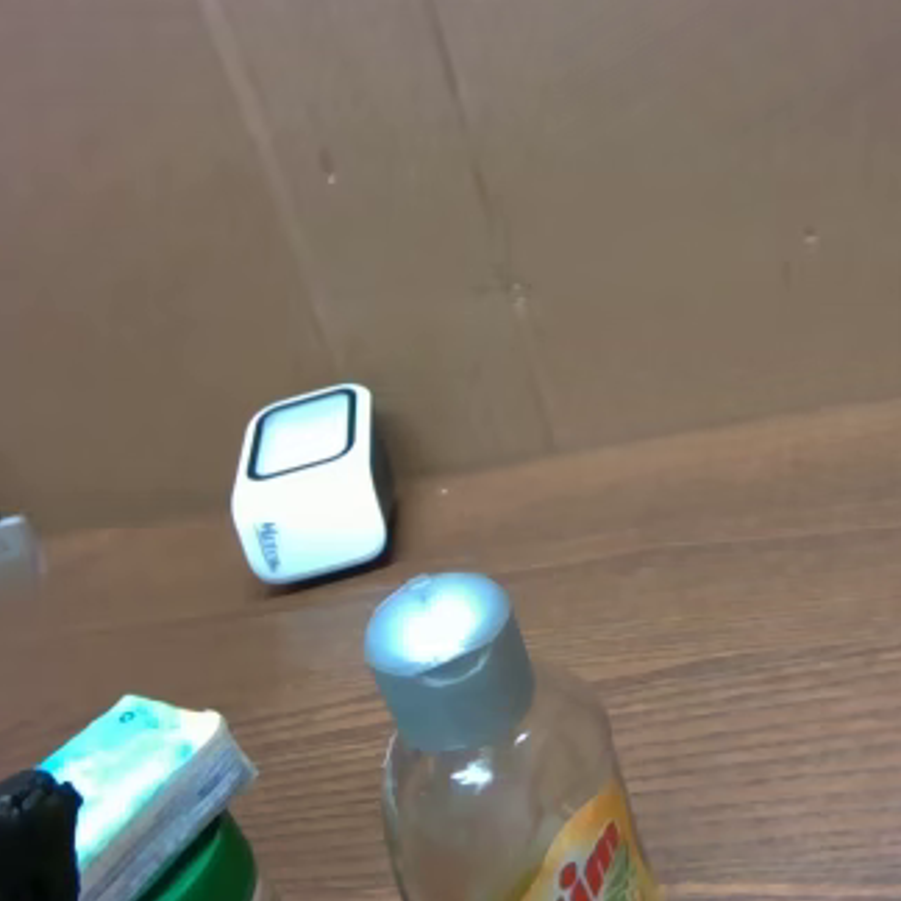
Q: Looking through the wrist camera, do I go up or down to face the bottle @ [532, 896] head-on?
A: Down.
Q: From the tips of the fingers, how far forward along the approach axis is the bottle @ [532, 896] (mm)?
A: 65mm.
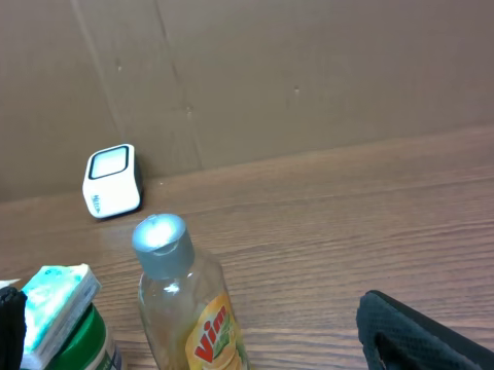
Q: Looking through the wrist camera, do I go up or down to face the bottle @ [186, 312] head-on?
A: Down.
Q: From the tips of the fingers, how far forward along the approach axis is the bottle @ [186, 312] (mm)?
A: 67mm.
